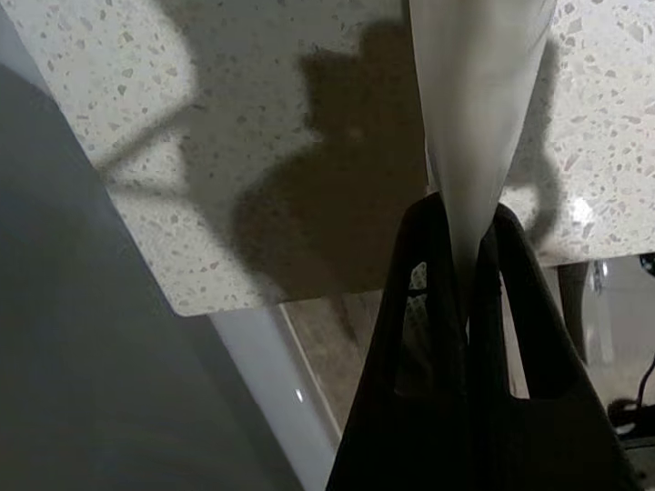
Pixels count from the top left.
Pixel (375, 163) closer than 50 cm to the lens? Yes
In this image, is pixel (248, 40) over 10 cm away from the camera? Yes
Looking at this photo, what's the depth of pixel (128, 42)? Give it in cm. 21.6 cm
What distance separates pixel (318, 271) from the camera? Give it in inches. 10.2 in
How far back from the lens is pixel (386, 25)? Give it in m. 0.195 m
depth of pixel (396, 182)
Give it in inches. 9.0 in
